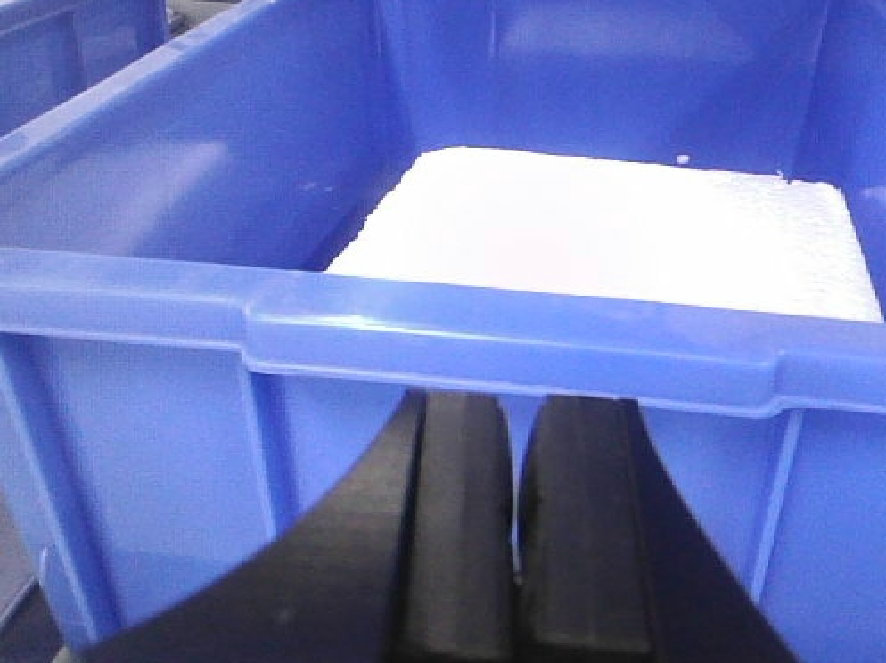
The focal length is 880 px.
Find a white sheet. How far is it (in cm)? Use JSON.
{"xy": [623, 239], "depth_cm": 44.2}
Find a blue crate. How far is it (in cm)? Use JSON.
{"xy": [549, 337], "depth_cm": 18.6}
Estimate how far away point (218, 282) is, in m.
0.206
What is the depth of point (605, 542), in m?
0.084
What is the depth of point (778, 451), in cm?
21.1
